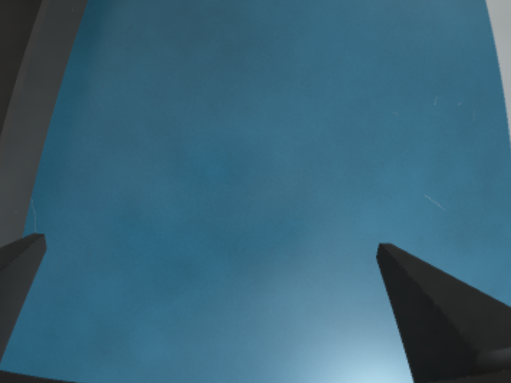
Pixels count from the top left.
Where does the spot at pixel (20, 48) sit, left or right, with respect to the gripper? Left.
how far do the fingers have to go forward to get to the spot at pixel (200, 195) Approximately 6.1 cm.
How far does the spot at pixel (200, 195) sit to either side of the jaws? Left: 0.6 cm.
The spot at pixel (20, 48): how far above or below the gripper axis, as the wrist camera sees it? Up: 4.2 cm.
